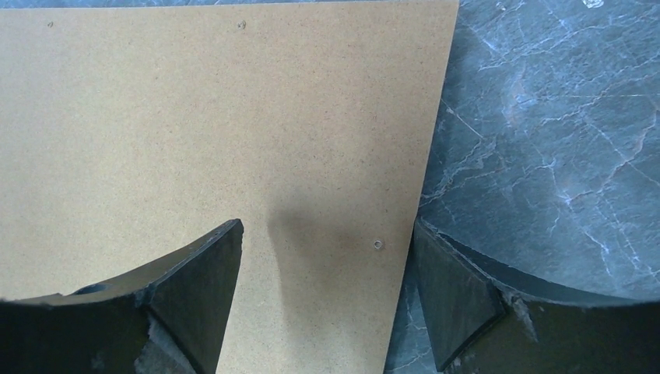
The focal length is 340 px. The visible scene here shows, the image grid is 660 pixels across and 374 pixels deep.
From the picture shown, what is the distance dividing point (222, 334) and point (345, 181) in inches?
3.29

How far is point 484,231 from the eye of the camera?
14.3 cm

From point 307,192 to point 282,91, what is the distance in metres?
0.057

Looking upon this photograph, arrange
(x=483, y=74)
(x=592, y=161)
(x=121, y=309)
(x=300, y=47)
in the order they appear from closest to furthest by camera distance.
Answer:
(x=121, y=309), (x=592, y=161), (x=483, y=74), (x=300, y=47)

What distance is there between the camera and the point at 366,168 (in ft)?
0.524

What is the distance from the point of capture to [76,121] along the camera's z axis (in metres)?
0.232

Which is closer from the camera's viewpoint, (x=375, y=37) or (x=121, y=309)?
(x=121, y=309)

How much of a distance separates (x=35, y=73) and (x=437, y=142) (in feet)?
0.983

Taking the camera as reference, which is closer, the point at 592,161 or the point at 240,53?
the point at 592,161

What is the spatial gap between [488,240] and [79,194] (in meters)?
0.247

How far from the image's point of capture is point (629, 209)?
0.126 metres

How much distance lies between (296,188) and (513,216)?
9.8 centimetres

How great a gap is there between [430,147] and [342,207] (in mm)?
49

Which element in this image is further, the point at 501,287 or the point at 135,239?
the point at 135,239

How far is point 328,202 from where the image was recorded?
0.163 meters

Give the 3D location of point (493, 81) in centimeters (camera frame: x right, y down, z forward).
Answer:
(7.4, -4.8, 15.1)

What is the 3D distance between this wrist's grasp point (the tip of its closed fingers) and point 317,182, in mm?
26

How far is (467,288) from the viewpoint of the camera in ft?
0.285

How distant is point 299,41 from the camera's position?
181 mm

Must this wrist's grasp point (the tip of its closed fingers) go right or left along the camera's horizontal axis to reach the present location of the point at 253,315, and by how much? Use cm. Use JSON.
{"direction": "left", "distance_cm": 3.6}

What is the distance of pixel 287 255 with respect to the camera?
16.5 centimetres

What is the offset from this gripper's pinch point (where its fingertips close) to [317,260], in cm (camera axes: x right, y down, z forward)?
(-0.3, 1.8, 1.1)

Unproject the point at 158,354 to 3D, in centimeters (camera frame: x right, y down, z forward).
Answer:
(-3.9, 3.8, 7.6)

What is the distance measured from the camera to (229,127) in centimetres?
18.7

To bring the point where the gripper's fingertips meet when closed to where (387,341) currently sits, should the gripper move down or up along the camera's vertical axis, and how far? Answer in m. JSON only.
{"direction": "down", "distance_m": 0.051}

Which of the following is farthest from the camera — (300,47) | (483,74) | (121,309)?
(300,47)

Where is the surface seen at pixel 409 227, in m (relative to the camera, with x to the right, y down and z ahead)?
(0.037, 0.018, 0.151)
